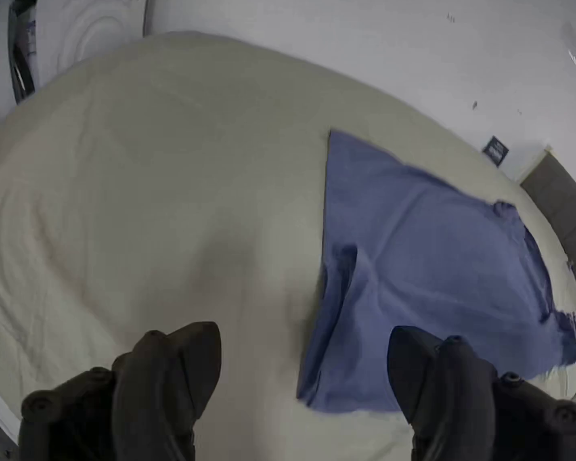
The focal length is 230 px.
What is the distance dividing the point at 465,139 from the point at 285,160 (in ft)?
3.834

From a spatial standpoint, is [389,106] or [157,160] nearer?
[157,160]

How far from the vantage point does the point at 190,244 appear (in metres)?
0.180

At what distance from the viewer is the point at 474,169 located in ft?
1.837

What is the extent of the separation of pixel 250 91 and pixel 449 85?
0.949m

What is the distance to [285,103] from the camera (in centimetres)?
37.2

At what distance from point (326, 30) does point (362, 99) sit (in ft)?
1.476

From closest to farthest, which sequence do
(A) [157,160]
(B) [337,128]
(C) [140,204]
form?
(C) [140,204]
(A) [157,160]
(B) [337,128]

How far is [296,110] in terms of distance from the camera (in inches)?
14.41

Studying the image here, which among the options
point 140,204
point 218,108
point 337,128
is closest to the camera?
point 140,204

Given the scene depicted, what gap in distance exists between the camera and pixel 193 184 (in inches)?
8.47

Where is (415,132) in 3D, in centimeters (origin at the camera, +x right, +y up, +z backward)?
(34.9, 27.6, -53.2)

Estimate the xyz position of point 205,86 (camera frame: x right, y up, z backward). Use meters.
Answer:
(-0.155, 0.261, -0.348)

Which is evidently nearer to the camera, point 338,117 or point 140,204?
point 140,204

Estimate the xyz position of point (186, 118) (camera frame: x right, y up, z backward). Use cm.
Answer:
(-14.3, 15.4, -27.6)

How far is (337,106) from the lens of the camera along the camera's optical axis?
0.441 metres

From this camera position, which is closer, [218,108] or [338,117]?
[218,108]

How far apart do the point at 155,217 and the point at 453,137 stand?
1.046 meters

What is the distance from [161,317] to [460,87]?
1260 mm

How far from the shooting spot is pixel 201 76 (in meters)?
0.374

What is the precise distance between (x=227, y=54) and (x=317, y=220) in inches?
24.02

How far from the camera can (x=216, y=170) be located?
0.233 metres

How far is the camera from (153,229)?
6.96 inches
